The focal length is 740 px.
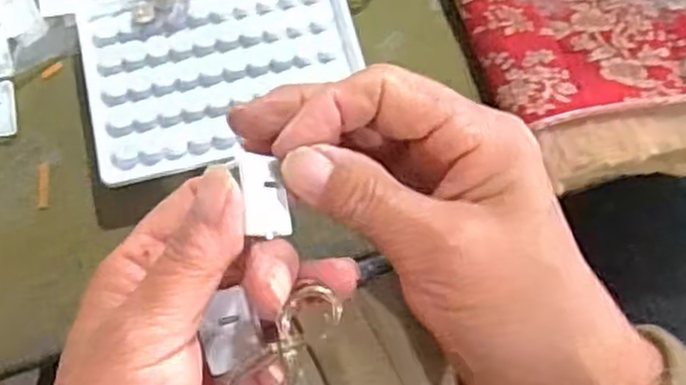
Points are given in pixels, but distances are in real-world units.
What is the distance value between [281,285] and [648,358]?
111 mm

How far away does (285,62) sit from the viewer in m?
0.351

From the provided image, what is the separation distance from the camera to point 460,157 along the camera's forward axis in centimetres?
24.2

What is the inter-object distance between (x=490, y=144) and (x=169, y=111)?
16.1 centimetres

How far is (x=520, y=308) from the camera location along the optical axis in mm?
232

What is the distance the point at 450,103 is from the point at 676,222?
23.9 cm

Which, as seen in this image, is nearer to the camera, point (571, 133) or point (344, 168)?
point (344, 168)

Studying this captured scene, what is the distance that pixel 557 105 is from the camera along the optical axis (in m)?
0.362

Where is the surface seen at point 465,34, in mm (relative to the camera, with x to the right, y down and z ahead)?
(59, -79, 379)

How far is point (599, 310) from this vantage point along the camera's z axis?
0.243 m

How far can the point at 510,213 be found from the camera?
235 millimetres

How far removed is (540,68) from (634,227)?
120mm

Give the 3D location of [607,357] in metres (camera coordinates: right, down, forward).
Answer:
(0.074, 0.047, 0.240)

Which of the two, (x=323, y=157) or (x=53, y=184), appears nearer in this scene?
(x=323, y=157)

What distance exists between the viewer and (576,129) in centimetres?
36.1

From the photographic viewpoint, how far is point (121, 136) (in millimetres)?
334

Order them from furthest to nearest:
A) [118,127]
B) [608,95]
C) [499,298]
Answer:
[608,95]
[118,127]
[499,298]

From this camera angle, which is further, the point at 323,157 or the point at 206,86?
the point at 206,86

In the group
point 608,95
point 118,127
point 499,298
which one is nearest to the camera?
point 499,298

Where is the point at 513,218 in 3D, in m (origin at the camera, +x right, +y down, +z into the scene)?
(0.049, 0.007, 0.234)

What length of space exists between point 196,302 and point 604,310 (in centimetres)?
12.2

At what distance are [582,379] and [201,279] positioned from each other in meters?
0.114

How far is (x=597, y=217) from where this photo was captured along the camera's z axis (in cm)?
44.6
